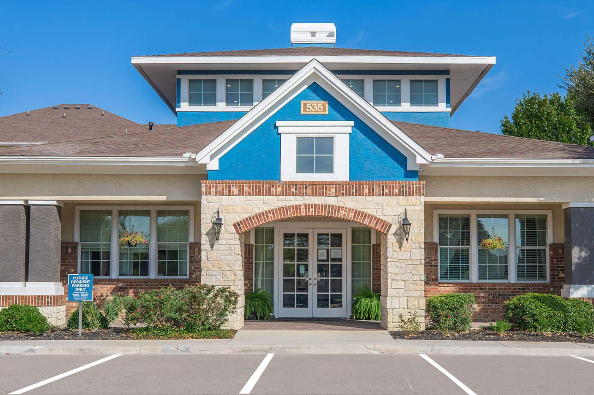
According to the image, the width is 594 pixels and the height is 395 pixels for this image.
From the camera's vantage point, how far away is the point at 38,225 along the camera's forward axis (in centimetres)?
1671

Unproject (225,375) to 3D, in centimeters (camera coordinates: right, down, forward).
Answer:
(-113, 281, 1016)

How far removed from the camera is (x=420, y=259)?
15702 millimetres

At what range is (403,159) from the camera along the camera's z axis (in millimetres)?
15962

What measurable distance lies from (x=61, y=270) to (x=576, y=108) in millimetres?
15578

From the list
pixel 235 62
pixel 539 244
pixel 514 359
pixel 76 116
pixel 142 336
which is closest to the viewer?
pixel 514 359

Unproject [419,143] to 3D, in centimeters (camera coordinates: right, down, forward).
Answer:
(327, -143, 1734)

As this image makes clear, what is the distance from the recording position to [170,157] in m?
16.3

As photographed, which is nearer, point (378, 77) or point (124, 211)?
point (124, 211)

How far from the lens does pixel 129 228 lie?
18.4m

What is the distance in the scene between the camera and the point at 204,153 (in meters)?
15.8

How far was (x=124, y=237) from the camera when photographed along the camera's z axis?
17.8 meters

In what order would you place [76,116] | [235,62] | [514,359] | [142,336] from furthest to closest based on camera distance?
1. [76,116]
2. [235,62]
3. [142,336]
4. [514,359]

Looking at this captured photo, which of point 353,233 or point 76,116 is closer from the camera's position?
point 353,233

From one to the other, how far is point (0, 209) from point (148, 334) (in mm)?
5440

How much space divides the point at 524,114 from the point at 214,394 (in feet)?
122

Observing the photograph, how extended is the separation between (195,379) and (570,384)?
5.61 metres

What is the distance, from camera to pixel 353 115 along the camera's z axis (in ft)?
52.8

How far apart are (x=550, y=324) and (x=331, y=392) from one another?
335 inches

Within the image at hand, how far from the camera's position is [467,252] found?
18285 mm

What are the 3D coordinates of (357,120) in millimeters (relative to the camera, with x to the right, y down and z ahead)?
(1484, -1879, 16086)

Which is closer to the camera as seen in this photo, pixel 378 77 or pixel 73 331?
pixel 73 331

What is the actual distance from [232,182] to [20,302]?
20.0 ft
